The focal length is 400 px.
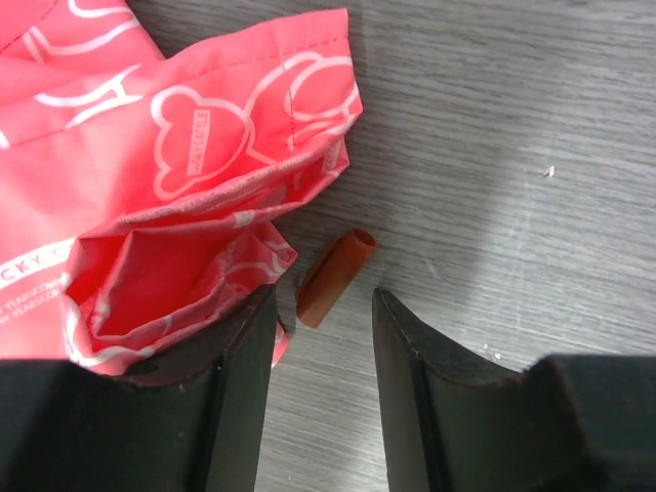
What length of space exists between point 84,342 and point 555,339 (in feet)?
0.472

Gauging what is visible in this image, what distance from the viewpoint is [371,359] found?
16.2 cm

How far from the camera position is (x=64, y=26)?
101 millimetres

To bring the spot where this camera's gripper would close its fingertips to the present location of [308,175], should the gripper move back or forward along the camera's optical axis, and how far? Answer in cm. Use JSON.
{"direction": "back", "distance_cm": 3.2}

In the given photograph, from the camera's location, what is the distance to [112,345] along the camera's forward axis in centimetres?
9.0

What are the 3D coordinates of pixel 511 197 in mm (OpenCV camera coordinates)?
(56, -16, 122)

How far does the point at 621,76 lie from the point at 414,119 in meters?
0.053

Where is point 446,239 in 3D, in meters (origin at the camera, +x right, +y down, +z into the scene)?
(0.039, -0.003, 0.133)

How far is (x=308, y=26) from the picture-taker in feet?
0.328

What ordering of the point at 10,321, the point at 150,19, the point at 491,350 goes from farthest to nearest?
the point at 491,350
the point at 150,19
the point at 10,321

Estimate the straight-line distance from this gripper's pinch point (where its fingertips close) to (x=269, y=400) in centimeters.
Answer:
6.9

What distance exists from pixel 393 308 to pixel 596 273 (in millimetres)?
68

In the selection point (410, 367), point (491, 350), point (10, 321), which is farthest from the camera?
point (491, 350)

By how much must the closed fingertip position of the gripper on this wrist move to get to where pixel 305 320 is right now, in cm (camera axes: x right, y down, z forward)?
(-0.6, 1.0, 0.0)

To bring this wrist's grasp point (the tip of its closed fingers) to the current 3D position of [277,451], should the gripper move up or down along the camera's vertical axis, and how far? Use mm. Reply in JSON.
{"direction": "down", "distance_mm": 86}

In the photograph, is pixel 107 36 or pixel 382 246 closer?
pixel 107 36

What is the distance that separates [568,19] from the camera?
0.101 metres

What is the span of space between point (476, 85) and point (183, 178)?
8.4 cm

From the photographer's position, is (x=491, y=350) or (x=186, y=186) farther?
(x=491, y=350)

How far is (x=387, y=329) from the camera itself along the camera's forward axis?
0.107 metres

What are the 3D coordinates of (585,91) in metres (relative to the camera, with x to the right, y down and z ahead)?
(0.069, -0.042, 0.106)

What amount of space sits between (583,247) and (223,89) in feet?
0.377

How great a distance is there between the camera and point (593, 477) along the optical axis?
0.100ft

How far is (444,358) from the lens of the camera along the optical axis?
82 millimetres

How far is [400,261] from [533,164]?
0.051 m

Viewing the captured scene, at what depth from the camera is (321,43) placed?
0.332 feet
